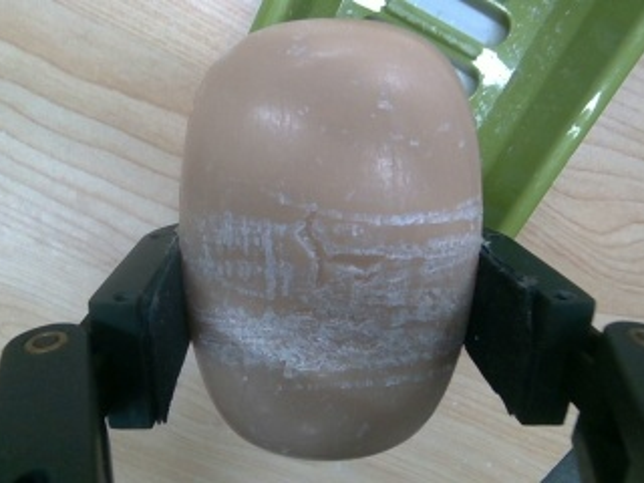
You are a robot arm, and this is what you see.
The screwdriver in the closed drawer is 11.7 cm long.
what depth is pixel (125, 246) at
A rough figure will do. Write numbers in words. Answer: one hundred sixty-six millimetres
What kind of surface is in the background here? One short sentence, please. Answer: It is a light surface with a wood-grain pattern.
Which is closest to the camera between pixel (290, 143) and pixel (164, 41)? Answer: pixel (290, 143)
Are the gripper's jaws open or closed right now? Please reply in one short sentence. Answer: The jaws are partly open, with an object between them.
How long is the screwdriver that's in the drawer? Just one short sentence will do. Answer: The screwdriver is 11.7 cm long.
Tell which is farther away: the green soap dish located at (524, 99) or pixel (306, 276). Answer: the green soap dish located at (524, 99)
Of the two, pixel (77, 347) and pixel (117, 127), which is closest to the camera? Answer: pixel (77, 347)
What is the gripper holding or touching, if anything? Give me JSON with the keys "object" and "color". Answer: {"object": "rounded bar that looks like soap", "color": "tan"}
